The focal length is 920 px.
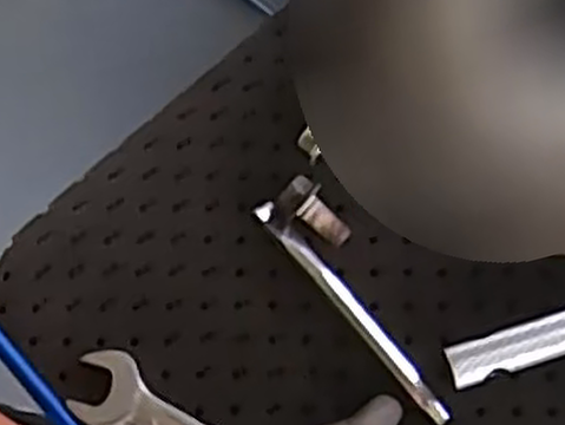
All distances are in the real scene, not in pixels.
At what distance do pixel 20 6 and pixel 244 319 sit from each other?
1.622 metres

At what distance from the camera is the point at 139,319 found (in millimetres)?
438

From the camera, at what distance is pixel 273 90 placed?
46.6 cm

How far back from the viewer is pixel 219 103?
1.538 ft

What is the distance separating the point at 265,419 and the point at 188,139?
0.141m

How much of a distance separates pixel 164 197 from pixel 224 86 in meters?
0.066

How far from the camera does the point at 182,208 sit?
1.479 feet

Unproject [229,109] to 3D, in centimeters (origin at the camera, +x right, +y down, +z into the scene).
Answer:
(-2.7, -5.2, 46.7)

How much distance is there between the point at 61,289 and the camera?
1.451 feet

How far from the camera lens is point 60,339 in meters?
0.436

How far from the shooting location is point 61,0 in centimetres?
186.5

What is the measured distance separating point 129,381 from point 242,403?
5.3 centimetres

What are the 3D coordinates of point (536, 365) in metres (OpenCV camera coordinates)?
(0.114, 0.069, 0.414)

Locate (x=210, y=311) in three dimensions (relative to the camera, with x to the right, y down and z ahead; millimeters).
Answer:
(-34, 46, 437)

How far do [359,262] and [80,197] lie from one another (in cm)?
14.0

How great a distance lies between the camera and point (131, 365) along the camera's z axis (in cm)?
42.9

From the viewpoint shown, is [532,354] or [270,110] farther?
[270,110]

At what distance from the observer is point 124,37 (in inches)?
73.68

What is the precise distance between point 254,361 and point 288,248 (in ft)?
0.183
